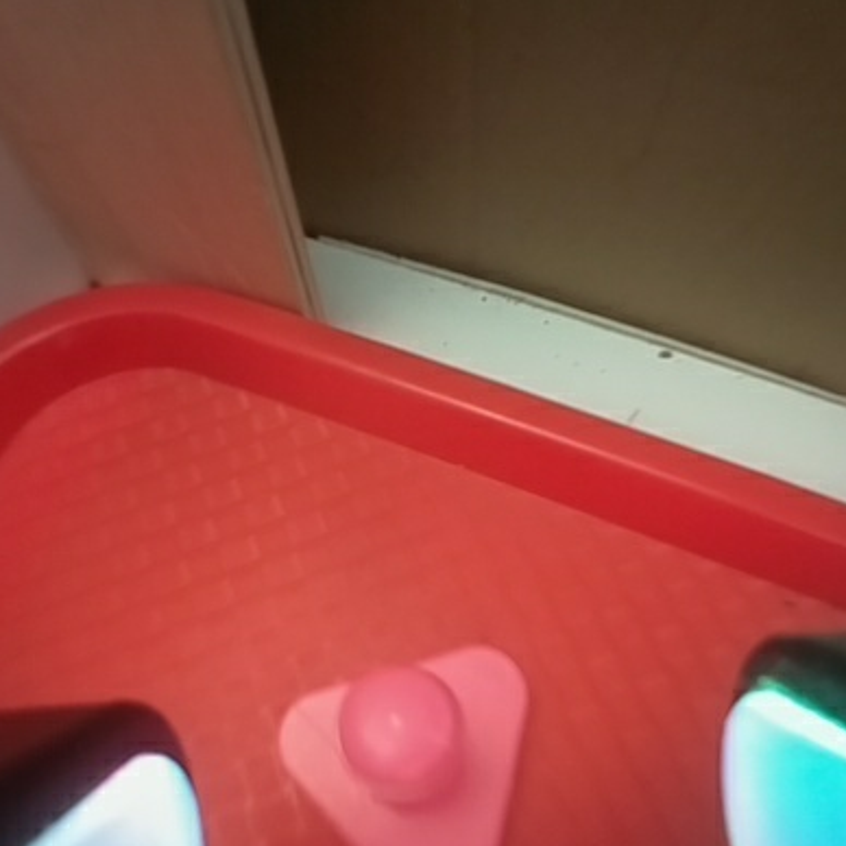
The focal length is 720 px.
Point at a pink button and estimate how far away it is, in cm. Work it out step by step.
Position in the image: (402, 718)
Edges: (341, 741), (461, 732)
Span in the image = sqrt((461 - 341)^2 + (741 - 732)^2) = 120 px
Actual span ≈ 1.7 cm
Distance from the camera = focal length * actual span / span in the image = 720 * 1.7 / 120 = 10.2 cm
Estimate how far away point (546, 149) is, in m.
0.168
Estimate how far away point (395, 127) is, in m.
0.178
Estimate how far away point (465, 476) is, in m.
0.176
